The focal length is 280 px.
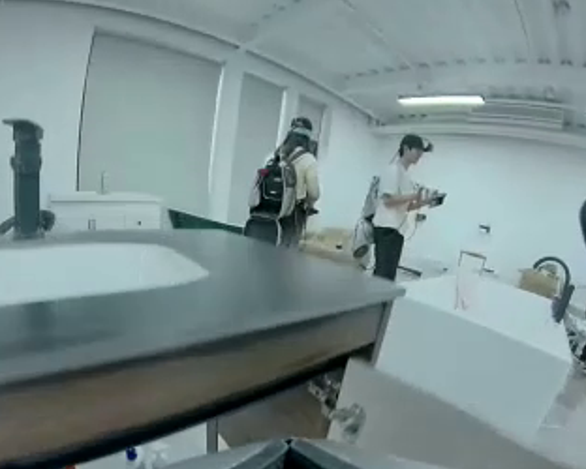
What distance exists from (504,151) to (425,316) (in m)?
4.354

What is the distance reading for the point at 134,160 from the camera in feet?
9.574

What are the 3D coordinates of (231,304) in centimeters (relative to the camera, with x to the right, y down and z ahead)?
(-4.7, 5.3, 20.9)

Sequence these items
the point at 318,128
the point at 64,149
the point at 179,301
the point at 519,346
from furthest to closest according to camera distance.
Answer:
the point at 318,128, the point at 64,149, the point at 519,346, the point at 179,301

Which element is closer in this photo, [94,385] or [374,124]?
[94,385]

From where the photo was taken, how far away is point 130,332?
136mm

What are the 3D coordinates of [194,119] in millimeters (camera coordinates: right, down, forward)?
(-1156, -1429, 3341)

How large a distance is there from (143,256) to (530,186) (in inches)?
197.96

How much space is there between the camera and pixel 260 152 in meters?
4.034

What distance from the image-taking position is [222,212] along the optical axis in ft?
12.029

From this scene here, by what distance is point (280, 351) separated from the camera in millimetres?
214

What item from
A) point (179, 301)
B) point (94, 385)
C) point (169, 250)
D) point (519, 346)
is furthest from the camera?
point (519, 346)

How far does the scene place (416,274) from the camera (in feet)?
15.230

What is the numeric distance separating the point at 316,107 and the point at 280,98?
2.565 ft

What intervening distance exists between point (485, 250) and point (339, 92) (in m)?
3.328

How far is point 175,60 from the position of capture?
3059 millimetres

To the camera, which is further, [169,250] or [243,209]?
[243,209]

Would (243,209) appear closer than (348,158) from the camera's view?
Yes

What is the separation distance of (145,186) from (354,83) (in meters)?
3.278

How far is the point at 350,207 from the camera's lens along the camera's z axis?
210.77 inches

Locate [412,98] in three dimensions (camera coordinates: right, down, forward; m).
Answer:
(1.628, -1.938, 3.803)

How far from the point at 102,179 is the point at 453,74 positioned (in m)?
4.081

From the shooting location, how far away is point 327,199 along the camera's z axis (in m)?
4.955
